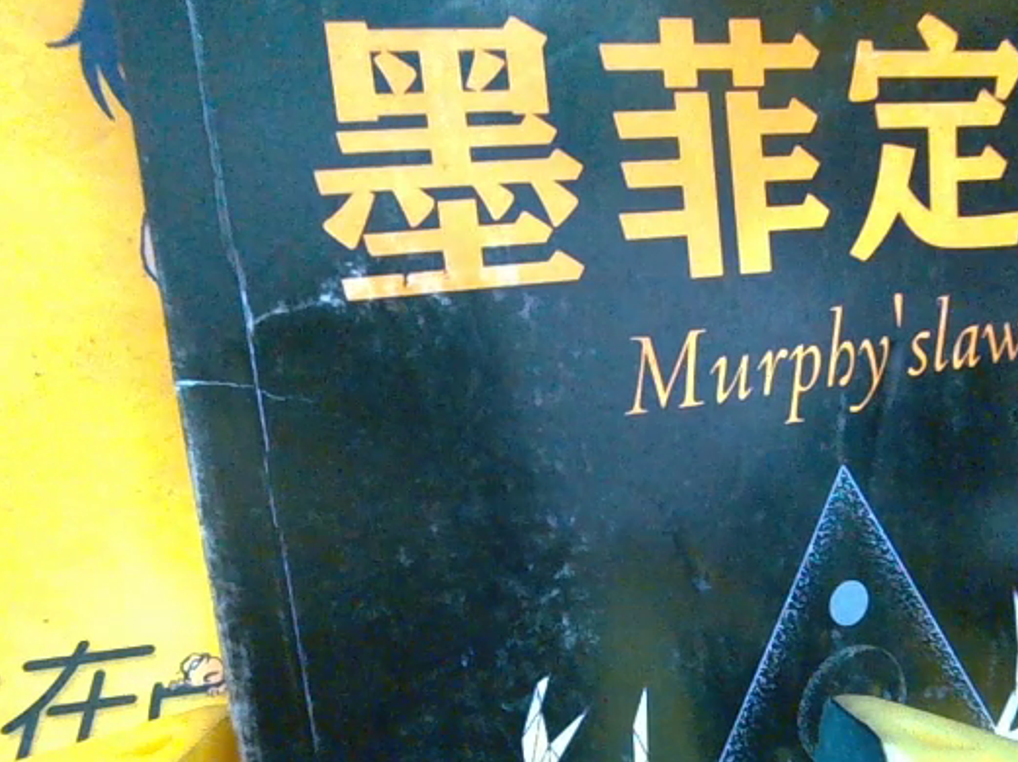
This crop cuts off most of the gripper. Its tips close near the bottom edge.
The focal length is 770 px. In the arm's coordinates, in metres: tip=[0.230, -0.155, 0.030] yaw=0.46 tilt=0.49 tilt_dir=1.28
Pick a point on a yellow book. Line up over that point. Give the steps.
Yellow book: at (40, 376)
Going straight down, the gripper lands at: (547, 739)
Offset right in the picture ~ -0.053 m
Offset up in the picture ~ 0.045 m
Picture right, in the arm's axes = (cos(yaw), sin(yaw)) = (cos(0.46), sin(0.46)) = (0.896, 0.444)
Picture up, in the arm's axes = (-sin(yaw), cos(yaw)) = (-0.444, 0.896)
Move = offset right * picture right + offset up * picture up = -0.053 * (0.896, 0.444) + 0.045 * (-0.444, 0.896) = (-0.067, 0.017) m
New position = tip + move = (0.230, -0.155) + (-0.067, 0.017) = (0.163, -0.138) m
Length of the move = sqrt((-0.067)**2 + 0.017**2) = 0.069 m
Lined up to begin with (within 0.02 m)? 0.069 >= 0.02, so no
